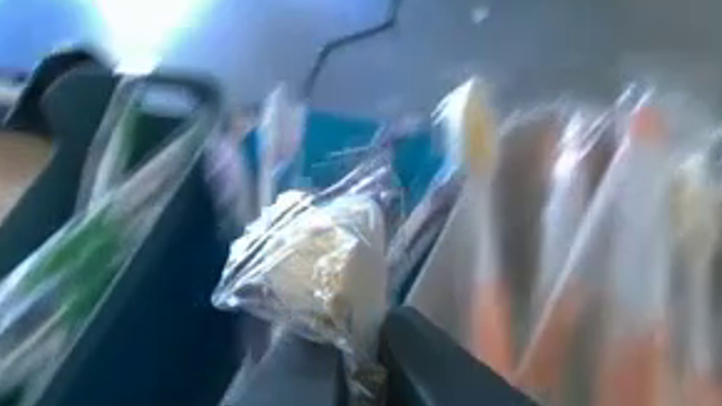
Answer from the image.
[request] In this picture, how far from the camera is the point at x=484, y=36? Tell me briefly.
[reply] Somewhere near 5.9 feet.
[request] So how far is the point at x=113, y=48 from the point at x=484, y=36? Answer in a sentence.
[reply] My estimate is 3.8 feet.
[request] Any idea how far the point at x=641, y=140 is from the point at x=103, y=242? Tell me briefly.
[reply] Straight line: 0.9 feet.
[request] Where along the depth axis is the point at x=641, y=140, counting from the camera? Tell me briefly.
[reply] 0.8 feet from the camera.
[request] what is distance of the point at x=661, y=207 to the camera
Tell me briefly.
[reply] Roughly 0.8 feet from the viewpoint.
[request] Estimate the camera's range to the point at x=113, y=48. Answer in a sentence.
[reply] It's 7.7 feet away.
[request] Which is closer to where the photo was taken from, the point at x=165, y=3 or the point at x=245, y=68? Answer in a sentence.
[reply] The point at x=245, y=68 is closer.
